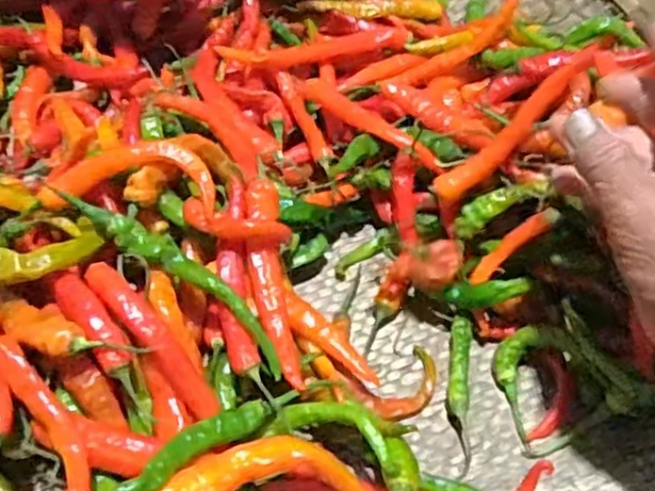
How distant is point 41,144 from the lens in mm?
466

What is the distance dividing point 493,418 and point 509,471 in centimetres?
3.2

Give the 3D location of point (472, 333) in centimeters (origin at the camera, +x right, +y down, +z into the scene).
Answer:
(8.3, 5.0, 40.0)

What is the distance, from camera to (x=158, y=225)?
37.7 cm

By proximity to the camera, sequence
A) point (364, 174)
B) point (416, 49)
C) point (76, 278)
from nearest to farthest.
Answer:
point (76, 278)
point (364, 174)
point (416, 49)

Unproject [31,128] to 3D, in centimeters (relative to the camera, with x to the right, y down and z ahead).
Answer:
(-19.4, -7.7, 46.8)

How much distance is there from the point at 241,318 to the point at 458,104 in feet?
0.673

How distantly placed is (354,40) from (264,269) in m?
0.221

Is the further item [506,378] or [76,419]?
[506,378]

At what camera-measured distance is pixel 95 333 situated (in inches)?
12.57

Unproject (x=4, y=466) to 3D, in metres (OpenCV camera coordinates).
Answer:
(-0.146, 0.100, 0.327)

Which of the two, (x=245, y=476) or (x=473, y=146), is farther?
(x=473, y=146)

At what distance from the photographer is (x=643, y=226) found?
10.37 inches

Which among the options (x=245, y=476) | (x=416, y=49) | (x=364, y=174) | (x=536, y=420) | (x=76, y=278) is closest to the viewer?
(x=245, y=476)

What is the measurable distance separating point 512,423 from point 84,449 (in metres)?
0.217

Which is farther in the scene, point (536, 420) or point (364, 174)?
point (364, 174)

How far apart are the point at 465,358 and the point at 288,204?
0.430ft

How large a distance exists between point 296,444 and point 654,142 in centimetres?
21.5

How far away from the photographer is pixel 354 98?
1.512ft

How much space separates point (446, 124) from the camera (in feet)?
1.399

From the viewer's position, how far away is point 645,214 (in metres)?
0.264

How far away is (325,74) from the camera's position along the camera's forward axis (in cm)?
49.0

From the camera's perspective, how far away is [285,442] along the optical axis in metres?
0.312
